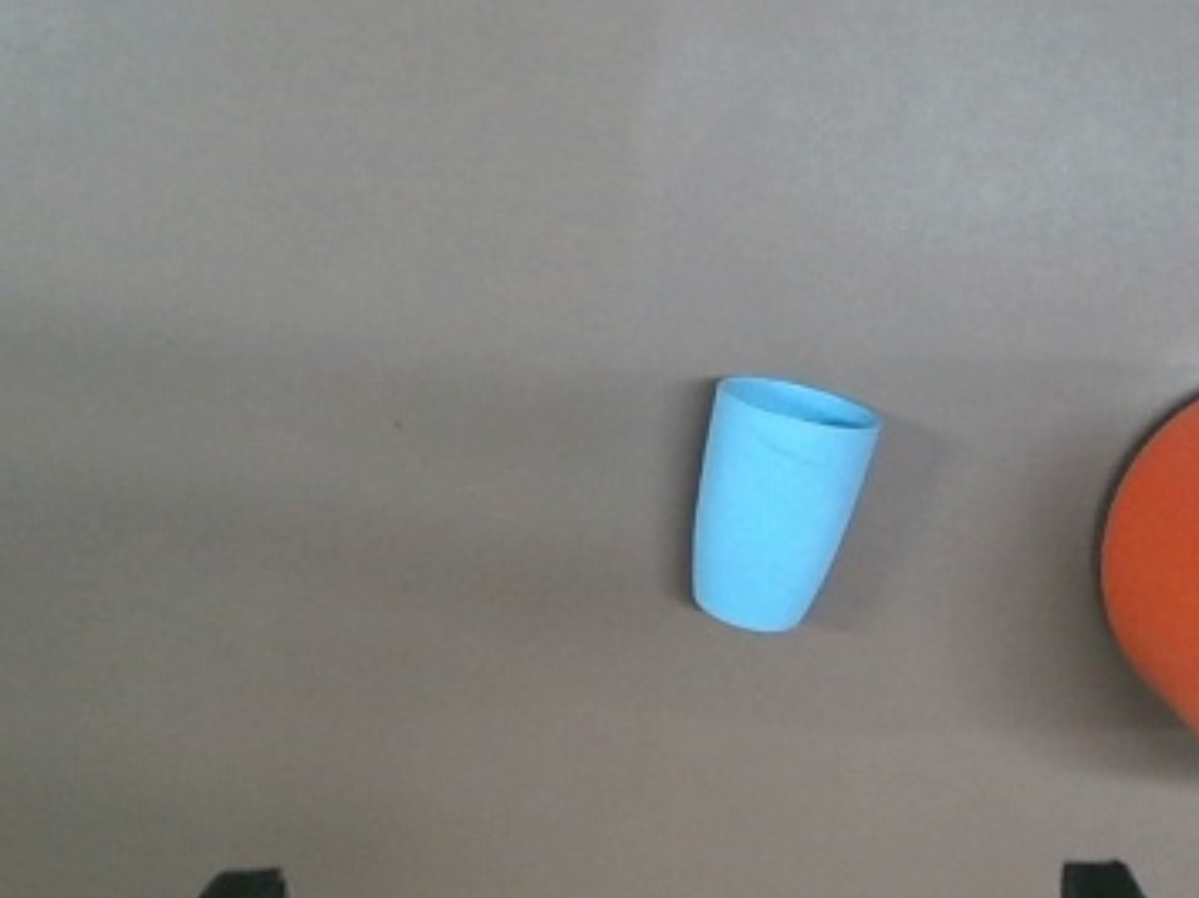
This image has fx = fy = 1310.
[request] Of the two upright gridlines in a rule-of-thirds overlay, which one, left or right, is more distant from the cup?
[reply] left
[request] Would cropping away the right half of the photo leave the cup in it?
[reply] no
